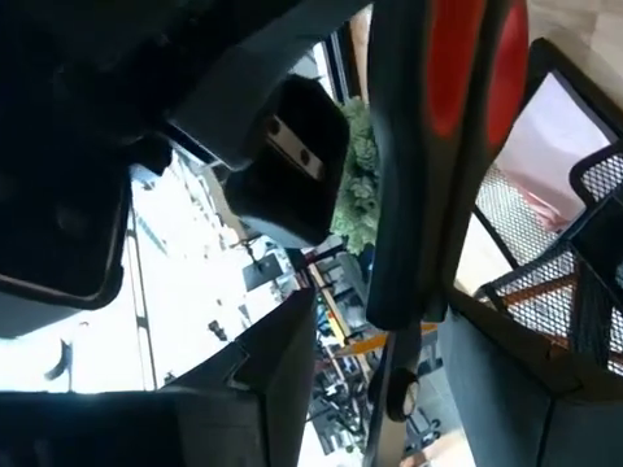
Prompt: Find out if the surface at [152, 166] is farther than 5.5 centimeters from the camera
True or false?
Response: True

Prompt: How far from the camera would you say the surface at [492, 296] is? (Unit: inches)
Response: Estimated at 9.3 inches.

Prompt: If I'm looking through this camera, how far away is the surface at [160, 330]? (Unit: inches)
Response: The surface at [160, 330] sits about 167.9 inches away.

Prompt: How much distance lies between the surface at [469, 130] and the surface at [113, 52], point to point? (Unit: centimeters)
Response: It's about 8.1 centimeters.

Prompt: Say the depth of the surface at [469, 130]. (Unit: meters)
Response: Roughly 0.087 meters.

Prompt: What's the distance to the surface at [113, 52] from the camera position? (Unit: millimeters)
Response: Somewhere near 98 millimeters.

